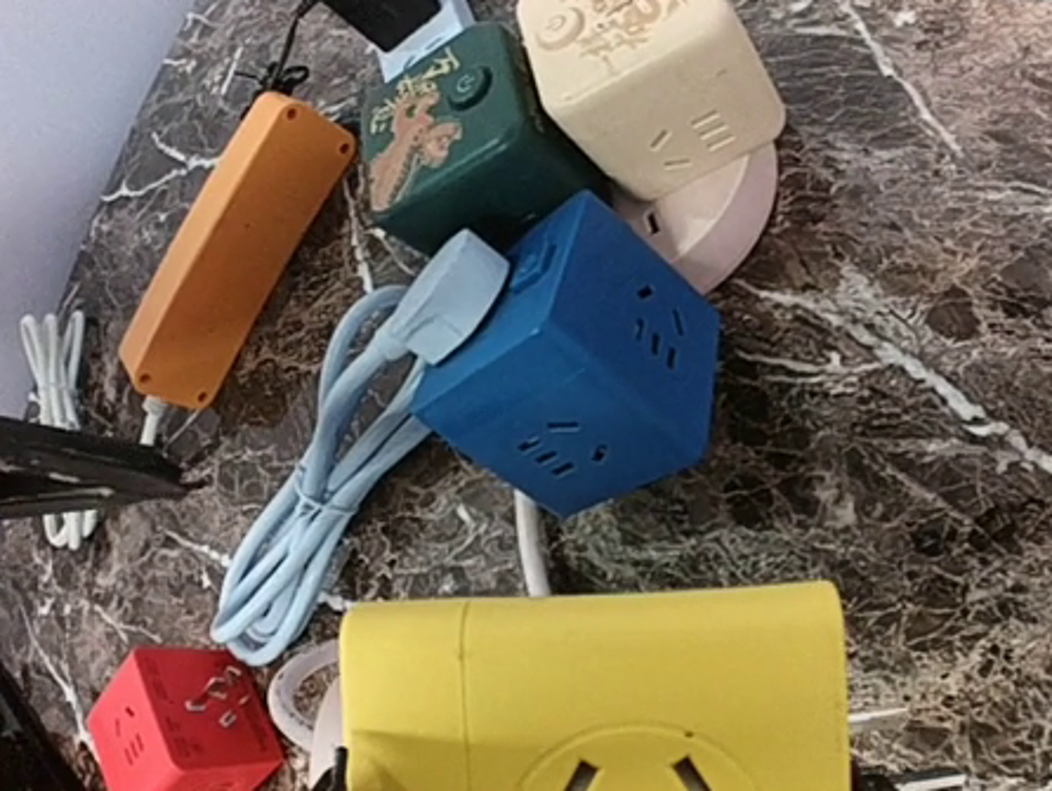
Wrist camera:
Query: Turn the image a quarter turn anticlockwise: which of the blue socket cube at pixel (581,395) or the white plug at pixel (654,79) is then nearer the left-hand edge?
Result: the white plug
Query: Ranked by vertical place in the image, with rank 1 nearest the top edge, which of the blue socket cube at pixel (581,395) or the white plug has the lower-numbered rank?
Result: the white plug
